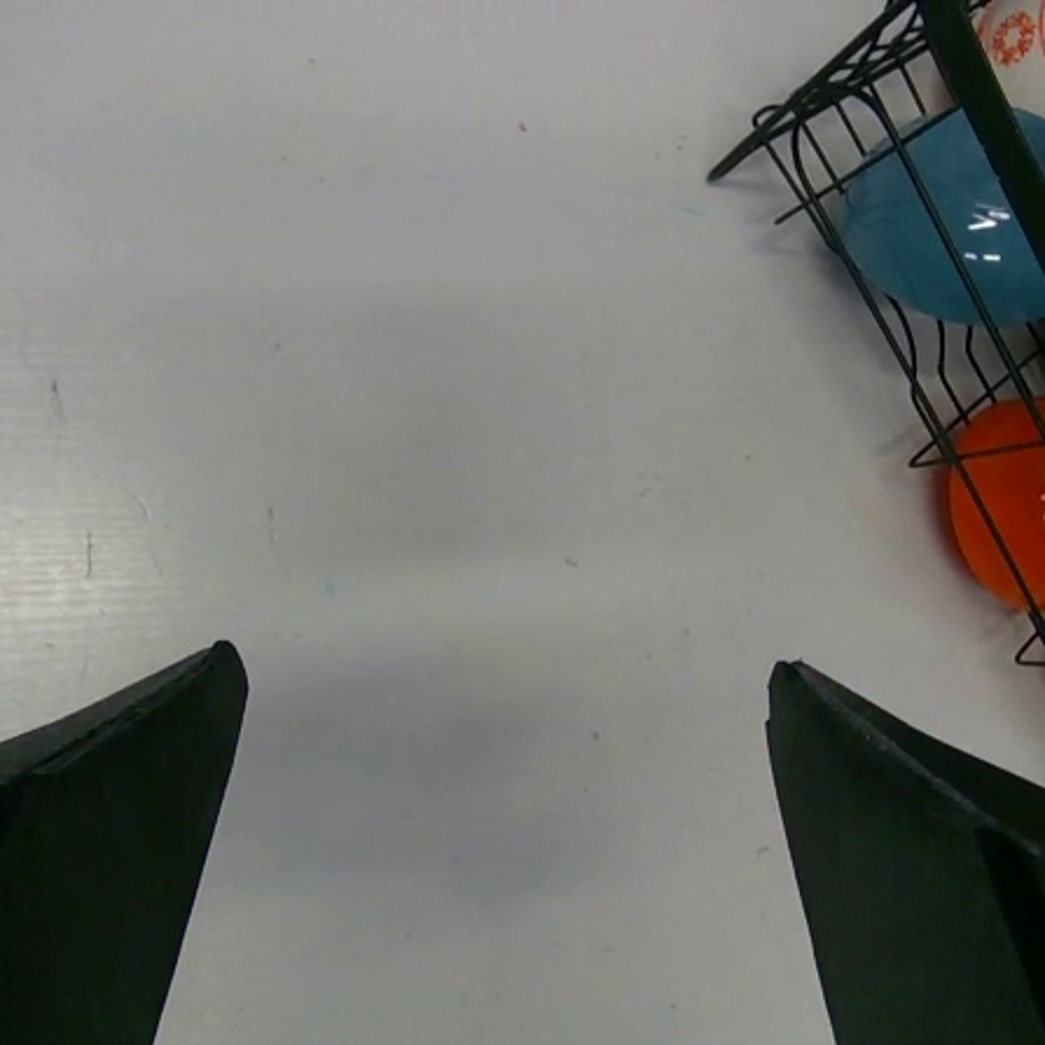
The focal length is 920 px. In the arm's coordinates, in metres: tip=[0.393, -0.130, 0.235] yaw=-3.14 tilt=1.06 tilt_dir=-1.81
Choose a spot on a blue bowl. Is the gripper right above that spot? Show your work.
Blue bowl: at (894, 239)
Going straight down, the gripper lands at: (295, 680)
Gap right in the image: about 0.243 m
Gap up in the image: about 0.201 m
Image right, in the arm's axes = (cos(yaw), sin(yaw)) = (cos(-3.14), sin(-3.14)) = (-1.000, -0.002)
Image up, in the arm's axes = (-sin(yaw), cos(yaw)) = (0.002, -1.000)
Move = gap right * image right + gap up * image up = 0.243 * (-1.000, -0.002) + 0.201 * (0.002, -1.000) = (-0.243, -0.201) m
Target = tip + move = (0.393, -0.130) + (-0.243, -0.201) = (0.150, -0.331) m
Distance to move = sqrt((-0.243)^2 + (-0.201)^2) = 0.315 m
Lined up (within 0.02 m)? 0.315 >= 0.02, so no
